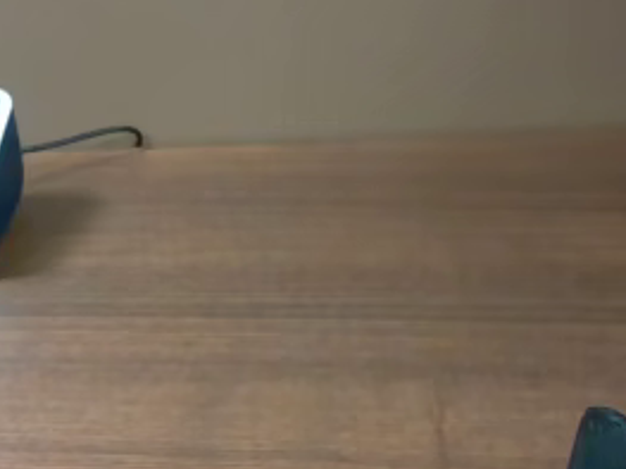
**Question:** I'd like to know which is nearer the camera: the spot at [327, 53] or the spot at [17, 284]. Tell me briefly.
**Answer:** the spot at [17, 284]

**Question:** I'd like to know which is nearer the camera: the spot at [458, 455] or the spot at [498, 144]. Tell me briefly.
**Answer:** the spot at [458, 455]

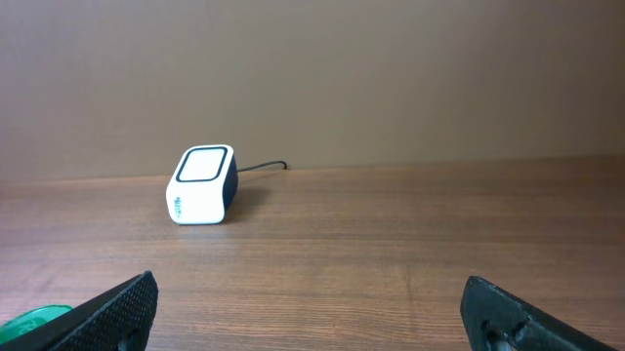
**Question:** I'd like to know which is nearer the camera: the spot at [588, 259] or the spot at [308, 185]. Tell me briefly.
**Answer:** the spot at [588, 259]

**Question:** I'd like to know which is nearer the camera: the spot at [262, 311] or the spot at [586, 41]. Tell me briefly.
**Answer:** the spot at [262, 311]

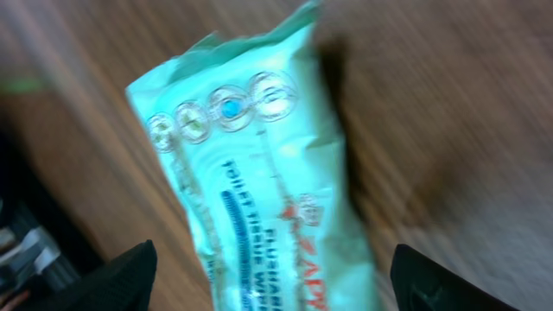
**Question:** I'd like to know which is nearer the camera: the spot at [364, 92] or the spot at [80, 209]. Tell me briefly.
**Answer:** the spot at [364, 92]

